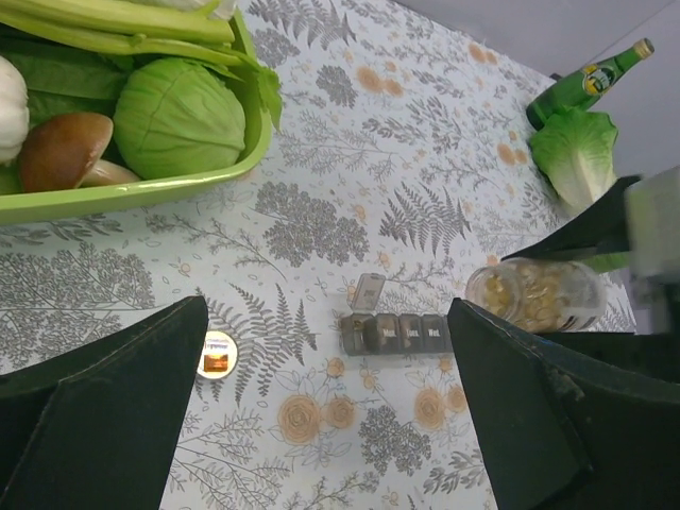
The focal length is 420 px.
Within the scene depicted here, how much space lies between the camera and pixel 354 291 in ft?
1.391

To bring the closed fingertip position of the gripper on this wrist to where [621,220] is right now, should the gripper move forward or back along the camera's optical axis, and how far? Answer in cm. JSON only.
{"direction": "forward", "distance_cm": 5.8}

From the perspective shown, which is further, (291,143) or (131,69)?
(291,143)

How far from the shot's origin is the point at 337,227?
1.445 ft

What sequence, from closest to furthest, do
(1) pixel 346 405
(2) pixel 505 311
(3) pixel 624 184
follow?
(3) pixel 624 184
(2) pixel 505 311
(1) pixel 346 405

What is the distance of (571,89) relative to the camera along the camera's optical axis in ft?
2.184

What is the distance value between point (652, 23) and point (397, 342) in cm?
80.8

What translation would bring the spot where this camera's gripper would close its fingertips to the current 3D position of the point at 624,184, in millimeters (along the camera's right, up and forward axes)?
(145, 54, 52)

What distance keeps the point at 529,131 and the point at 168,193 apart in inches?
25.71

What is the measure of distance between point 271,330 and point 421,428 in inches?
7.16

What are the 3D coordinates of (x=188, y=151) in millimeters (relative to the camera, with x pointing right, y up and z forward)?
(-103, 77, 298)

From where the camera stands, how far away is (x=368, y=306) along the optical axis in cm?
39.6

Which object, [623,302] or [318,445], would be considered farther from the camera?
[623,302]

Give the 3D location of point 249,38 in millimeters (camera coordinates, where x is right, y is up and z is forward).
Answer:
(-72, 192, 362)

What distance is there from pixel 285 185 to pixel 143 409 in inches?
13.46

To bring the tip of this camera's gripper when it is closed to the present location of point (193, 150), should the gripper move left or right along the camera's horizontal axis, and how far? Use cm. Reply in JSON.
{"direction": "left", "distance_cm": 9.8}

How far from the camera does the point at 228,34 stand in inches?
12.42

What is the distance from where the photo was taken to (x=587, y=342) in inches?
9.09

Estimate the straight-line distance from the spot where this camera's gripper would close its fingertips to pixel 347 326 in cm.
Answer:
24.7

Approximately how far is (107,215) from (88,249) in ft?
0.104

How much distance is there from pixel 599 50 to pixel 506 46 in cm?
20.5

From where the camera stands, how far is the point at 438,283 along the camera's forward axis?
0.488 meters

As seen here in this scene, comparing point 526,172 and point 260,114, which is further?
point 526,172

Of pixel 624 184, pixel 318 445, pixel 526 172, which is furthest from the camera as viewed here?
pixel 526 172

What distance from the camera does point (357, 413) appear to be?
1.251 feet

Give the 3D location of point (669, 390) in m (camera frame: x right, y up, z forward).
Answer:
(0.058, -0.023, 0.071)

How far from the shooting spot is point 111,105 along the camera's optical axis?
313 millimetres
